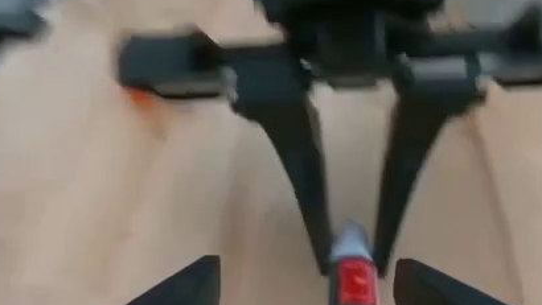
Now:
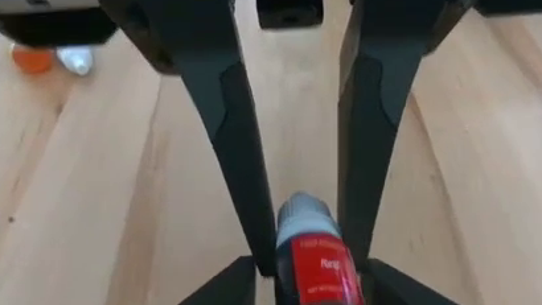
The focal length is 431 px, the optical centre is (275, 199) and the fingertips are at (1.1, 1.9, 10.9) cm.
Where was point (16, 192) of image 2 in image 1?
[127, 207]
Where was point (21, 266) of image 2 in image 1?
[132, 267]
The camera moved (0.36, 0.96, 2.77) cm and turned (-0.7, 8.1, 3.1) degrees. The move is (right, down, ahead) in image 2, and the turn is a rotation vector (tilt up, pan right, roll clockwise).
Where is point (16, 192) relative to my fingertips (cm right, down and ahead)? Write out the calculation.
Same point in image 1: (127, 207)
Lens distortion: small
With the camera's turn undone = (127, 207) rotated by (0.7, -8.1, -3.1) degrees = (56, 212)
Parallax in x = 56 − 16 = 40 px
Pixels from centre = 56 − 275 = -219 px
Depth = (focal length × move right − pixels from centre × move ahead) ÷ parallax = (431 × 0.36 − (-219) × 2.77) ÷ 40 = (155.16 − (-606.63)) ÷ 40 = 761.79 ÷ 40 = 19.0 cm
Right of the camera = (x − centre x) × depth ÷ focal length = (16 − 275) × 19.0 ÷ 431 = -11.4 cm
Down from the camera = (y − centre y) × depth ÷ focal length = (192 − 199) × 19.0 ÷ 431 = -0.3 cm
Offset = (right, down, depth) − fingertips = (-11.4, -0.3, 19.0) − (1.1, 1.9, 10.9) = (-12.5, -2.2, 8.1) cm
Between the fingers? no
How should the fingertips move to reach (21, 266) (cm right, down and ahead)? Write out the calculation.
Same point in image 1: (132, 267)
Lens distortion: small
With the camera's turn undone = (132, 267) rotated by (0.7, -8.1, -3.1) degrees = (65, 275)
Parallax in x = 65 − 21 = 44 px
Pixels from centre = 65 − 275 = -210 px
Depth = (focal length × move right − pixels from centre × move ahead) ÷ parallax = (431 × 0.36 − (-210) × 2.77) ÷ 44 = (155.16 − (-581.7)) ÷ 44 = 736.86 ÷ 44 = 16.7 cm
Right of the camera = (x − centre x) × depth ÷ focal length = (21 − 275) × 16.7 ÷ 431 = -9.8 cm
Down from the camera = (y − centre y) × depth ÷ focal length = (266 − 199) × 16.7 ÷ 431 = 2.6 cm
Offset = (right, down, depth) − fingertips = (-9.8, 2.6, 16.7) − (1.1, 1.9, 10.9) = (-10.9, 0.7, 5.8) cm
Between the fingers? no
